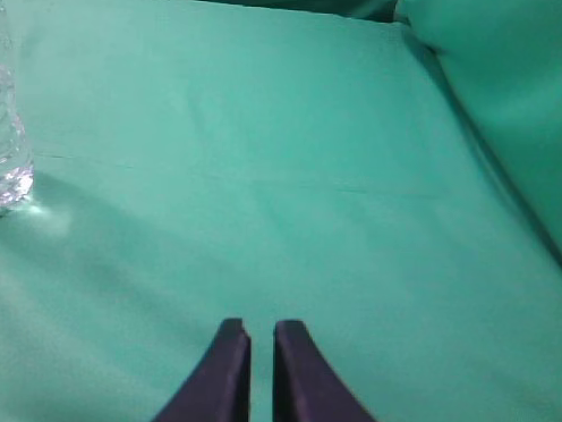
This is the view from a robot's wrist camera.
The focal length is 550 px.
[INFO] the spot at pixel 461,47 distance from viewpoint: 0.487 meters
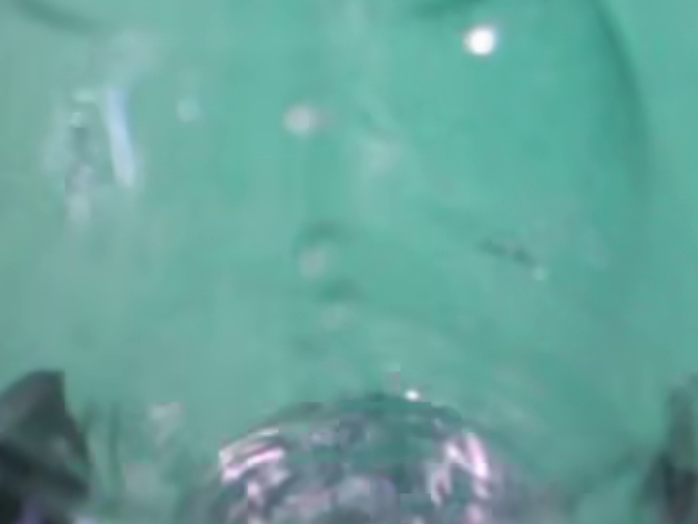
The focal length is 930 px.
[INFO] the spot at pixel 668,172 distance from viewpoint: 0.278 meters
